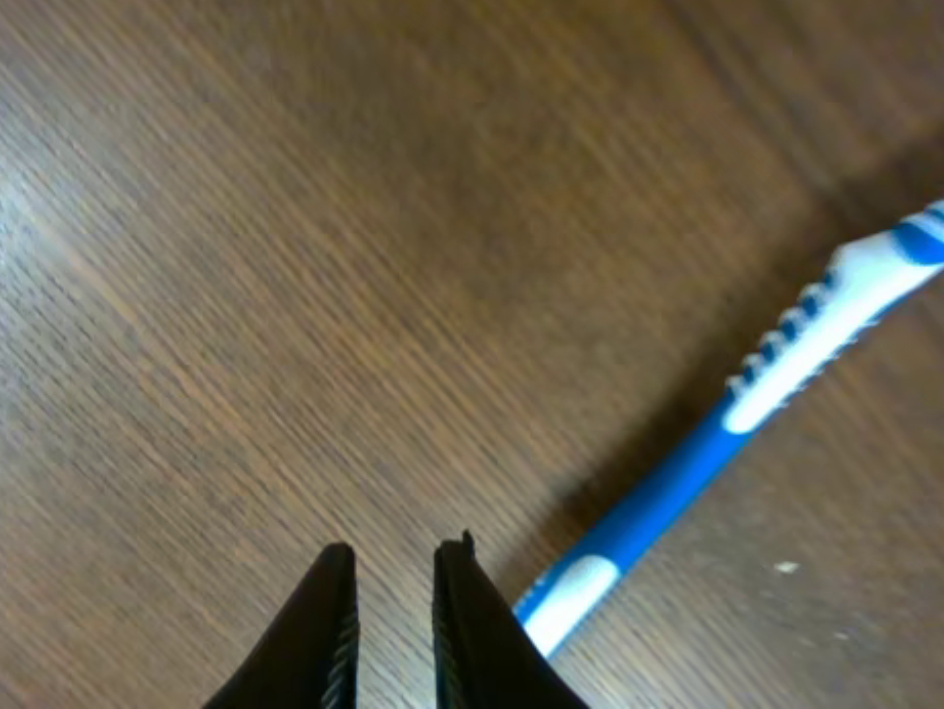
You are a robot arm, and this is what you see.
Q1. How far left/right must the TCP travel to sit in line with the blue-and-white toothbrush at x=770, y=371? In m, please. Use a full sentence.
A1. The lateral shift required before the jaws line up with the blue-and-white toothbrush at x=770, y=371 is 0.061 metres to the right.

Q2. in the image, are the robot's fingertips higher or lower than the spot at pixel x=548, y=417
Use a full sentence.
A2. The robot's fingertips are lower in the image.

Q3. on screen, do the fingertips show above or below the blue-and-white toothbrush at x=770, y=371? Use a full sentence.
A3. In the image, the fingertips are below the blue-and-white toothbrush at x=770, y=371.

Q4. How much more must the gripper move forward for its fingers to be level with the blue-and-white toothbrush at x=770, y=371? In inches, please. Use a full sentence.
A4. To be level with the blue-and-white toothbrush at x=770, y=371, the gripper must still advance 0.9 inches.

